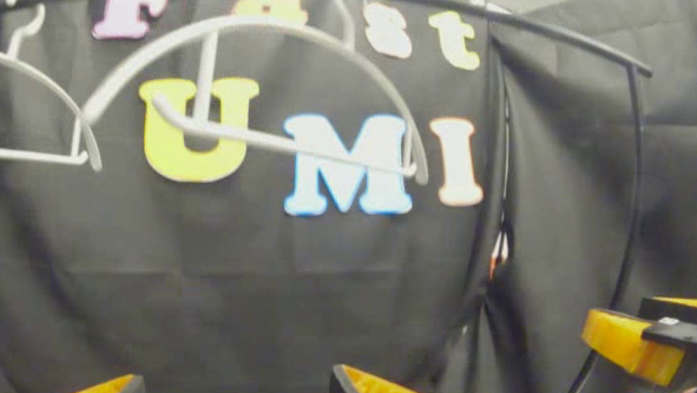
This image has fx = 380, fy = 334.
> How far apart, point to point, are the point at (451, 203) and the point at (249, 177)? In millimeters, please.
about 522 millimeters
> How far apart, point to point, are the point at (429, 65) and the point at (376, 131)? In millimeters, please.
about 284 millimeters
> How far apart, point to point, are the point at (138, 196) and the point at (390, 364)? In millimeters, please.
about 789 millimeters
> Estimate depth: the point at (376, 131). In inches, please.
about 38.1 inches
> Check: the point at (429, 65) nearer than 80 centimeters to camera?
no
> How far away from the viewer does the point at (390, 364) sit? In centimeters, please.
about 87.2 centimeters
